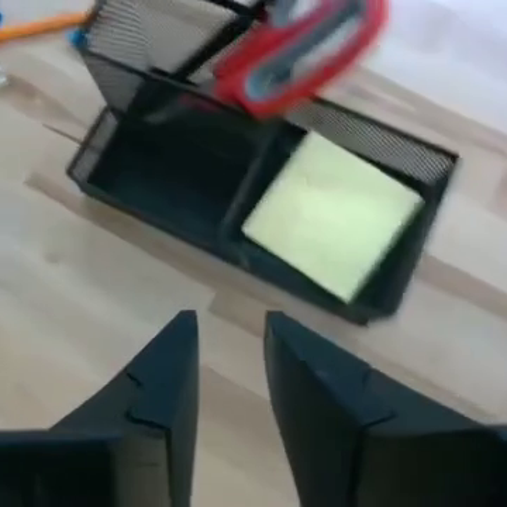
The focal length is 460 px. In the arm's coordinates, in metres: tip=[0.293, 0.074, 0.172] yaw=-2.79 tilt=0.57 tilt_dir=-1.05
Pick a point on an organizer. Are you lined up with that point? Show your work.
Organizer: pixel (179, 161)
Where the gripper would land: (246, 340)
Gap right in the image ≈ -0.043 m
Gap up in the image ≈ 0.120 m
Image right, in the arm's axes = (cos(yaw), sin(yaw)) = (cos(-2.79), sin(-2.79)) = (-0.939, -0.344)
Image up, in the arm's axes = (-sin(yaw), cos(yaw)) = (0.344, -0.939)
Move = gap right × image right + gap up × image up = -0.043 × (-0.939, -0.344) + 0.120 × (0.344, -0.939) = (0.082, -0.098) m
Goal = tip + move = (0.293, 0.074) + (0.082, -0.098) = (0.375, -0.024) m
Distance to move = √(0.082² + (-0.098)²) = 0.128 m
Lined up (within 0.02 m)? 0.128 ≥ 0.02, so no
